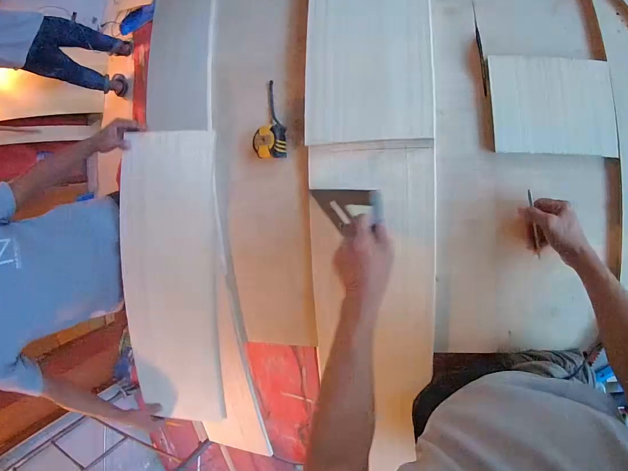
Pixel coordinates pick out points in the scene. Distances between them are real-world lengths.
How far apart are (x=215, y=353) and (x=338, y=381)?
50.3 centimetres

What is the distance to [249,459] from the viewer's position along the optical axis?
2075 millimetres

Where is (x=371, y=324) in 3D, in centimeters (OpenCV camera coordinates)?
(8.5, 13.5, 52.1)

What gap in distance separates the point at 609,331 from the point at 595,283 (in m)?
0.083

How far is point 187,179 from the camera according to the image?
82.3cm

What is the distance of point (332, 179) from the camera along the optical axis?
69.2 cm

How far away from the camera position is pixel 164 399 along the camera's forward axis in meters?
0.863

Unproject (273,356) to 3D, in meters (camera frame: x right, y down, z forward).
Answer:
(-0.236, 0.649, 1.865)

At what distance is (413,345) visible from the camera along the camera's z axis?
2.216 ft

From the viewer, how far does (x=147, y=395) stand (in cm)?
87.5

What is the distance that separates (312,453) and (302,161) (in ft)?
1.777

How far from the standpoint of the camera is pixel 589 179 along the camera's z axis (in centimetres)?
49.4

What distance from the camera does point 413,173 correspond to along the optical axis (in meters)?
0.631

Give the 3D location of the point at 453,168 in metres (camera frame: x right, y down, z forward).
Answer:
(0.250, -0.129, 0.609)

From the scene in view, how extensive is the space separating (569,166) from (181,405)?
108.2 cm

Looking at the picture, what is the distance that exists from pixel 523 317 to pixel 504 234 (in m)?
0.166

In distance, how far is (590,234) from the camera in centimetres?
50.5

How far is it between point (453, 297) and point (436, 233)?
5.16 inches
